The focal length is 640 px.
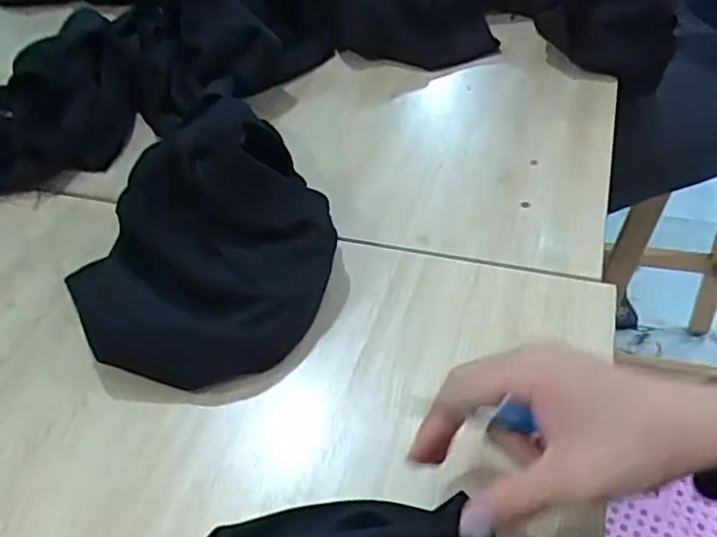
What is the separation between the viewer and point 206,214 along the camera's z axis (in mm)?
510

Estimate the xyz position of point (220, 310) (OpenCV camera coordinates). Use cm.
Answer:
(-10.4, 3.1, 48.6)

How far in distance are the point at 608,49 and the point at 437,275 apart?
1.406ft

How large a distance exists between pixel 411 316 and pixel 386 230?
4.36 inches

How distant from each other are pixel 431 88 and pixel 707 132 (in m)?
0.317

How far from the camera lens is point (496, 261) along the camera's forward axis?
0.549 m

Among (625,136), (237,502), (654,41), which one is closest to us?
(237,502)

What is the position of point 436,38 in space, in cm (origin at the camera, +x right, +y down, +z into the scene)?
(10.4, -30.8, 86.4)

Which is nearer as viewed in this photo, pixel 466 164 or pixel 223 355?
pixel 223 355

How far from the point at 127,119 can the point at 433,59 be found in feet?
1.395

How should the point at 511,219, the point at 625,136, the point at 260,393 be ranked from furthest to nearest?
1. the point at 625,136
2. the point at 511,219
3. the point at 260,393

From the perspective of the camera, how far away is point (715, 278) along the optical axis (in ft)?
4.293

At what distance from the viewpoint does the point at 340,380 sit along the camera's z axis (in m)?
0.477

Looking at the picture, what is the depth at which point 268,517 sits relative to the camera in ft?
1.282

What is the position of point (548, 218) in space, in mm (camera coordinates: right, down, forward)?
(172, -46, 584)

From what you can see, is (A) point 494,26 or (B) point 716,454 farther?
(A) point 494,26

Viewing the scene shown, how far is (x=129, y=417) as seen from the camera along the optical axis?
0.462 meters

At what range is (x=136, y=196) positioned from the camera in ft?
1.800

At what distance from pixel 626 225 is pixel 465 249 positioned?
42.6 centimetres

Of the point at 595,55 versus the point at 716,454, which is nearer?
the point at 716,454

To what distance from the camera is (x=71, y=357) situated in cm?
50.7

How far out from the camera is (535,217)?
1.921ft

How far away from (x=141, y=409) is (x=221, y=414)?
0.193ft
